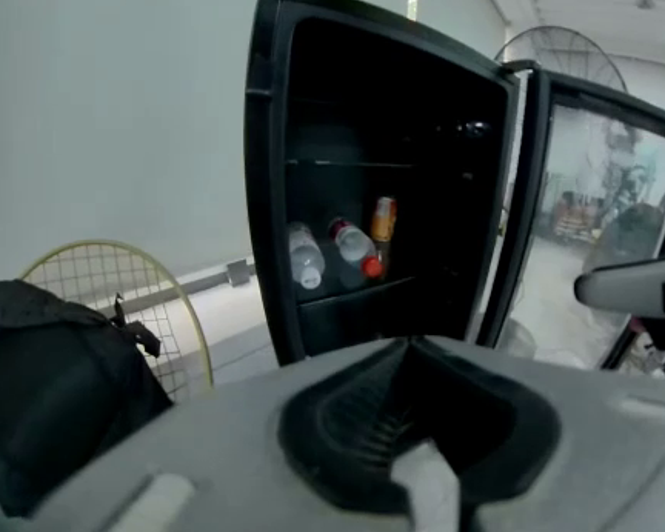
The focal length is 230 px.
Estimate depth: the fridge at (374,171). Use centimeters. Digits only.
54.5
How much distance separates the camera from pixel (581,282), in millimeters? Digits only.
99
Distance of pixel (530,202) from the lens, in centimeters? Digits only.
23.9
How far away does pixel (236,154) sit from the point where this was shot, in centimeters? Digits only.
73.0
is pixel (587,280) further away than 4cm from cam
Yep
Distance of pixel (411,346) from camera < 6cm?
Nope
